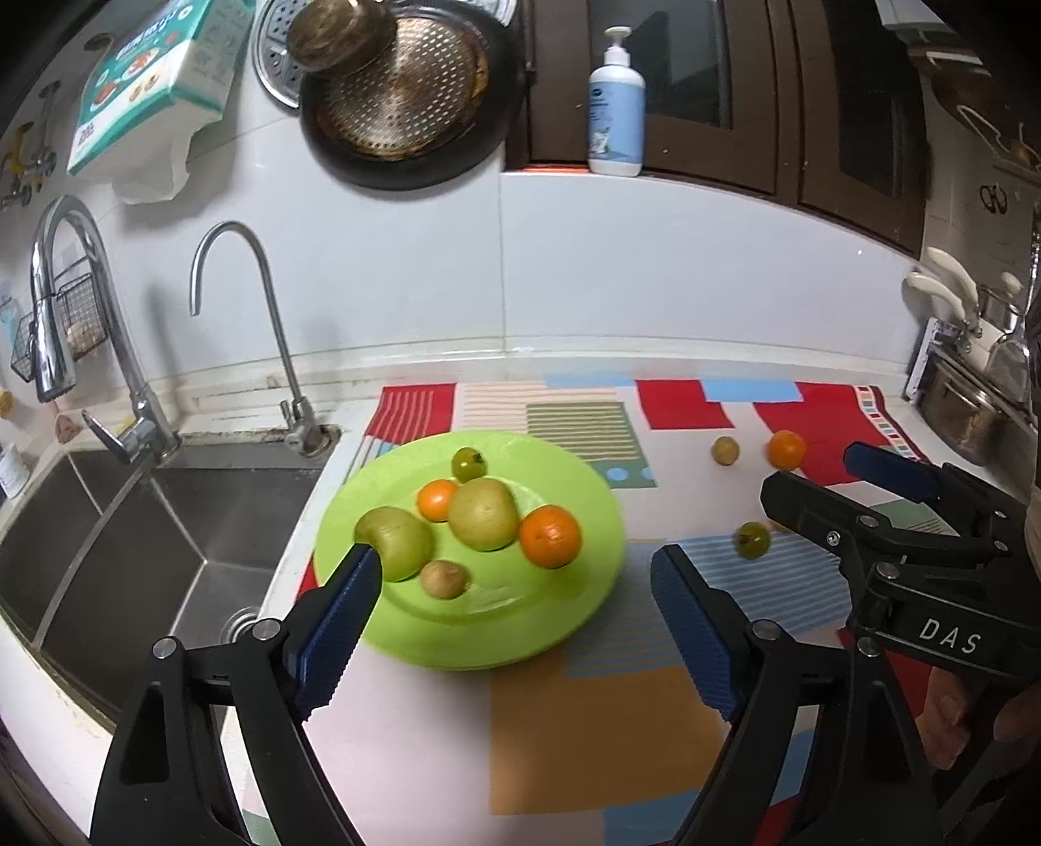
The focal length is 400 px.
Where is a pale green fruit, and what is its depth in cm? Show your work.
Location: (403, 541)
Opposite edges: (373, 508), (419, 569)
Span in the image = √((419 − 373)² + (569 − 508)²) = 76 px
Physical span ≈ 4.8 cm
Distance from the camera = focal length × physical span / span in the image = 400 × 4.8 / 76 = 25.3 cm
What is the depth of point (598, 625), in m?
0.227
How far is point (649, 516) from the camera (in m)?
0.303
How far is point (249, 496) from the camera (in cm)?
40.0
